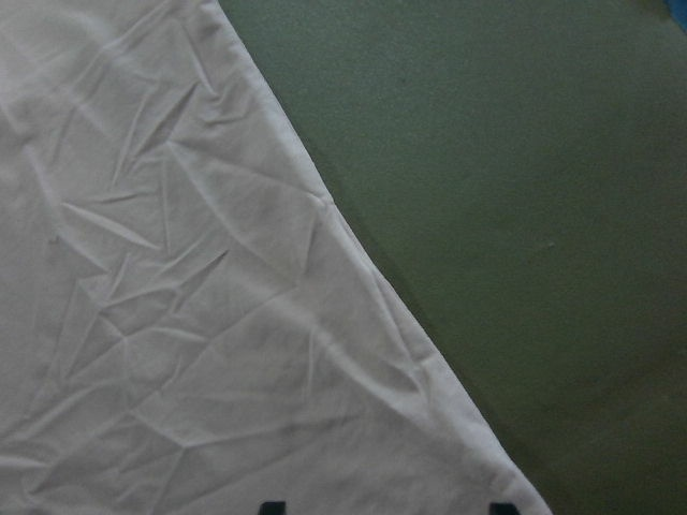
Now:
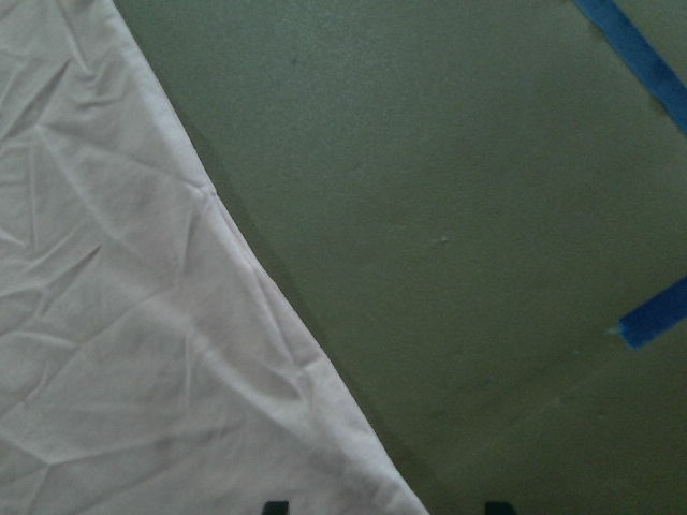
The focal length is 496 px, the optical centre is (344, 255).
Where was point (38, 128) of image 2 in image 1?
[169, 144]
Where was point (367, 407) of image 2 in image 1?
[480, 400]
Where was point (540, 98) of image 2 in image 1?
[643, 111]
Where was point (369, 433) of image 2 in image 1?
[483, 425]
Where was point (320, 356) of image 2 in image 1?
[434, 352]
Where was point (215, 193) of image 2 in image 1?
[332, 202]
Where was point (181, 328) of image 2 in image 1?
[304, 325]
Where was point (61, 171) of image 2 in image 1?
[191, 183]
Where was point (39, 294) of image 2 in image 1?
[172, 293]
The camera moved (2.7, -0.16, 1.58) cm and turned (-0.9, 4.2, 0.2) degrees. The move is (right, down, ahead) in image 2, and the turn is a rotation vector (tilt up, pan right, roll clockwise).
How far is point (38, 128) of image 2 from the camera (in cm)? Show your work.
Match in image 1: (169, 144)
Lens distortion: small
Corrected for the turn = (169, 144) rotated by (0.9, -4.2, -0.2) degrees = (126, 133)
Parallax in x = 126 - 38 = 88 px
Pixels from centre = 126 - 344 = -218 px
Depth = (focal length × move right - pixels from centre × move ahead) / parallax = (496 × 2.7 - (-218) × 1.58) / 88 = (1339.2 - (-344.44)) / 88 = 1683.64 / 88 = 19.1 cm
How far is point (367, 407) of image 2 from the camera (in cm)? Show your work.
Match in image 1: (480, 400)
Lens distortion: small
Corrected for the turn = (480, 400) rotated by (0.9, -4.2, -0.2) degrees = (442, 389)
Parallax in x = 442 - 367 = 75 px
Pixels from centre = 442 - 344 = 98 px
Depth = (focal length × move right - pixels from centre × move ahead) / parallax = (496 × 2.7 - 98 × 1.58) / 75 = (1339.2 - 154.84) / 75 = 1184.36 / 75 = 15.8 cm
